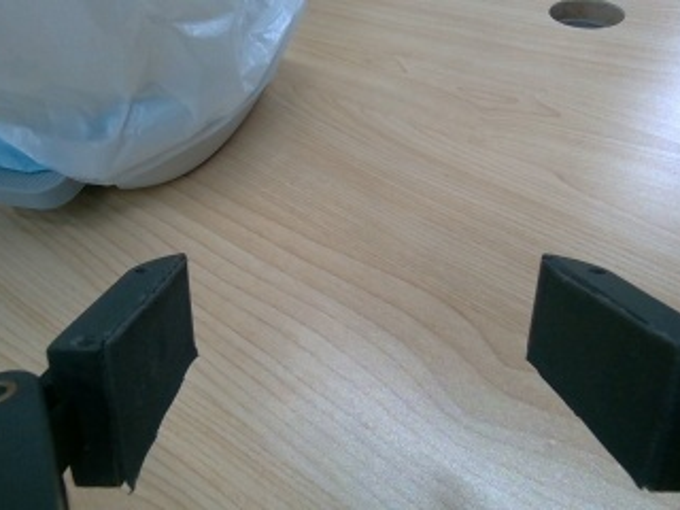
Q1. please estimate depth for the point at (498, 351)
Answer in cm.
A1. Approximately 17.5 cm.

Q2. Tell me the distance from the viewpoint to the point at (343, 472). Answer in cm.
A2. Approximately 15.2 cm.

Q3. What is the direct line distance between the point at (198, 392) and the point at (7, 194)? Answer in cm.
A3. Approximately 14.1 cm.

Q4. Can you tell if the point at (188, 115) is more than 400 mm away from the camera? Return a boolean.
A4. False

